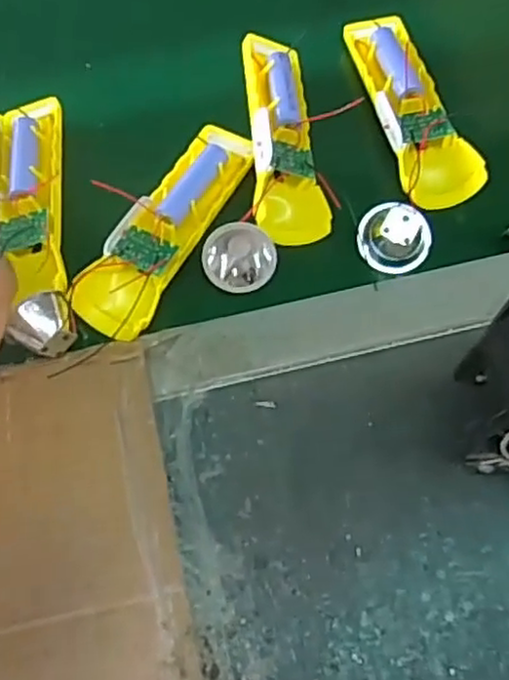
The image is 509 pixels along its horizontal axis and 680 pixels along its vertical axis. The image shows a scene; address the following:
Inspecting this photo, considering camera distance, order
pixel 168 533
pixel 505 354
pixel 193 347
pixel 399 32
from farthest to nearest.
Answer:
pixel 399 32, pixel 193 347, pixel 168 533, pixel 505 354

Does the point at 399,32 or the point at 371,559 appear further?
the point at 399,32

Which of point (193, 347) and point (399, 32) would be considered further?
point (399, 32)

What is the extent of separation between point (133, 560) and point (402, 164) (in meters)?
0.279

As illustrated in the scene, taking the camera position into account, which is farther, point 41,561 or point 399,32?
point 399,32

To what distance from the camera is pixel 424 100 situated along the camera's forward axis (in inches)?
17.52

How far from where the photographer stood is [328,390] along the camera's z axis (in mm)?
398

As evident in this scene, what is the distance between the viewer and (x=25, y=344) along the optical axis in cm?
38.9

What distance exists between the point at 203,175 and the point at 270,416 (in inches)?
6.06

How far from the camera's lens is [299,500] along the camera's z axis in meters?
0.381

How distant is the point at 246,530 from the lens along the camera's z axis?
37.4cm

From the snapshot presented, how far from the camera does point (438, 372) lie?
15.70 inches

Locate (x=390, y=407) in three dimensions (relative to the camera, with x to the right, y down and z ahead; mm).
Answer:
(75, 37, 395)

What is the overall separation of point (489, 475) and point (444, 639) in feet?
0.277

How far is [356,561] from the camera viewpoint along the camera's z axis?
0.370 metres

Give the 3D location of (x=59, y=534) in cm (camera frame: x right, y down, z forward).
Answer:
(-10.2, 10.1, 36.7)

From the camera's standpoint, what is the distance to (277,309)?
42.1 centimetres

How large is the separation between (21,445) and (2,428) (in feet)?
0.048

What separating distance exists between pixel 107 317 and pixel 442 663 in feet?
0.826

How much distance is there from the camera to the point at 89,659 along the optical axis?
1.127 feet

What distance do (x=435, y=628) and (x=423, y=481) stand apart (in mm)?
71

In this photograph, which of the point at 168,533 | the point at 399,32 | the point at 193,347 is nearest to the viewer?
the point at 168,533

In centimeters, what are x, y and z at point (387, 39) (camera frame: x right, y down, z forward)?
(9.0, -20.3, 46.4)
